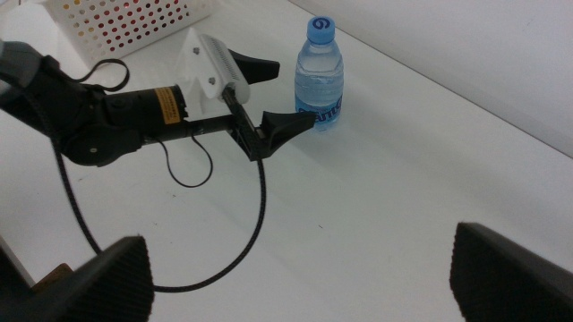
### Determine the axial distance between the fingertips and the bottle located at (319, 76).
406 mm

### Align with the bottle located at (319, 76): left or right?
Right

